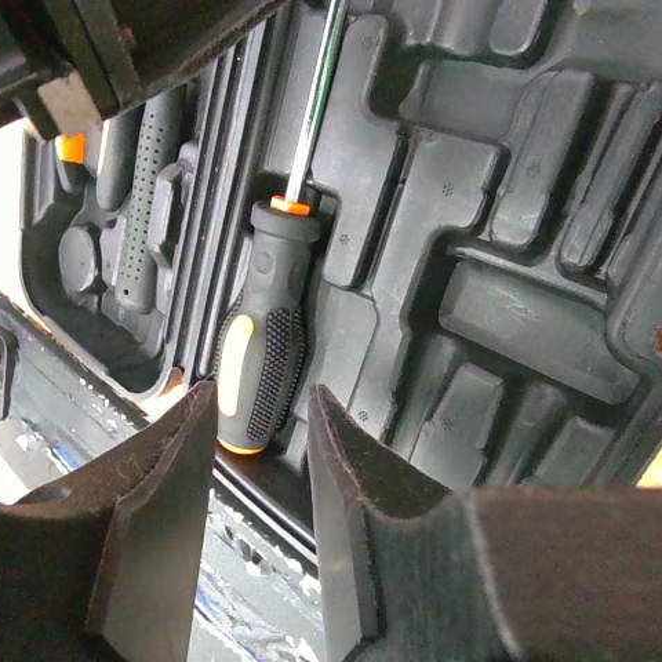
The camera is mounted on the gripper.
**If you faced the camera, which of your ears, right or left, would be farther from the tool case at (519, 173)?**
right

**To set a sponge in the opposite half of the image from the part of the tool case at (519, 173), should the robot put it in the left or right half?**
left

